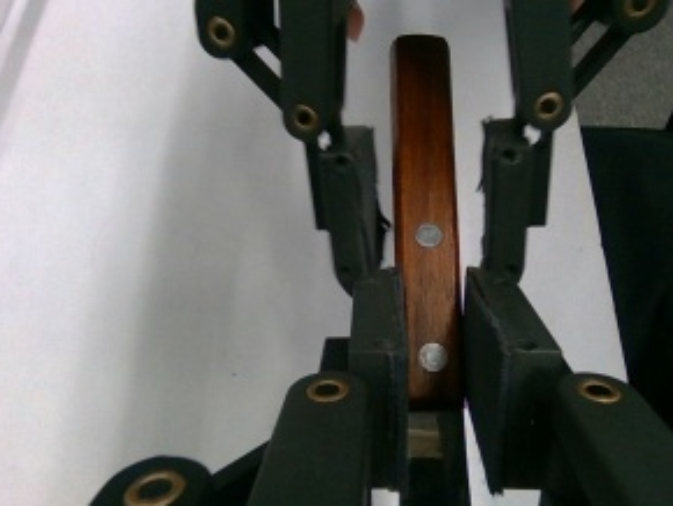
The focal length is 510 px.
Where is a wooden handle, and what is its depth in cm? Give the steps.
Position in the image: (425, 233)
Endpoints: (394, 223), (455, 222)
Size in pixels = sqrt((455 - 394)^2 + (223 - 222)^2) = 61 px
Physical size: about 1.2 cm
Depth = focal length * physical size / size in pixels = 510 * 1.2 / 61 = 10.0 cm
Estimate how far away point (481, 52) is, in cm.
21.9
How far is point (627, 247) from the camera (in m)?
0.273
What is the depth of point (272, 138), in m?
0.206
